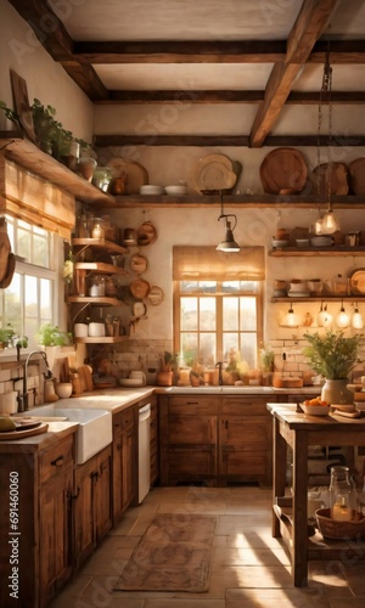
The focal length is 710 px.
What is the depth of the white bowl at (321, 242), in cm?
778.7
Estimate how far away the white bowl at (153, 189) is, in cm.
788.3
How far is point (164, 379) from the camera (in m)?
7.852
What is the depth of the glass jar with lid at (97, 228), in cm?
706.4
